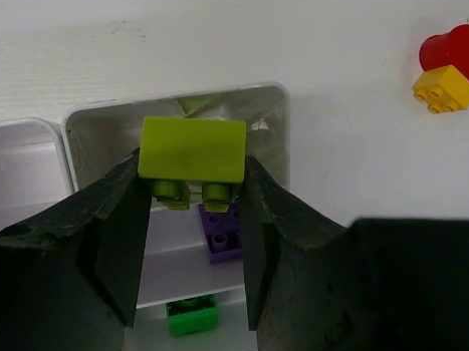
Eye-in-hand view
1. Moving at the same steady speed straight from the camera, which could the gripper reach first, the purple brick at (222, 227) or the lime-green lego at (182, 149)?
the lime-green lego
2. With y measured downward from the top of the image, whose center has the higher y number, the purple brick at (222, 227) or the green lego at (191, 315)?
the green lego
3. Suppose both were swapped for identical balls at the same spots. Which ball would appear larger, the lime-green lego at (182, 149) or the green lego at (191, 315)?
the lime-green lego
